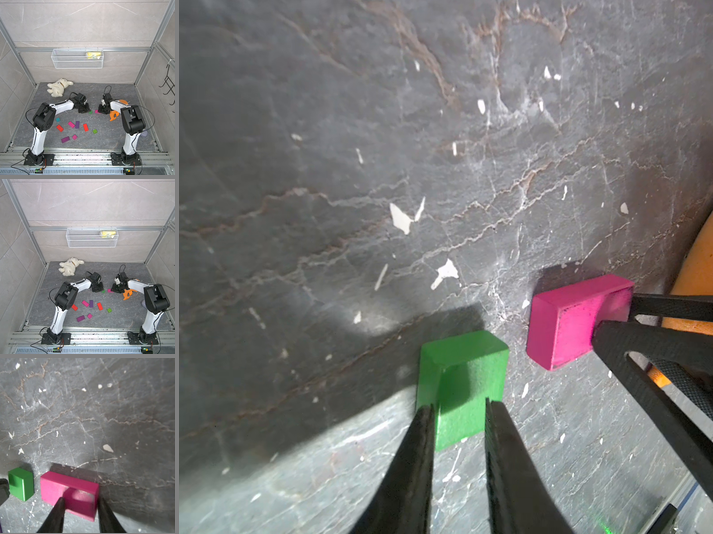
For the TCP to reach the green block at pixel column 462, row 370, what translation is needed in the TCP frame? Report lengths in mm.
Estimate: 1 mm right, 15 mm up and 7 mm forward.
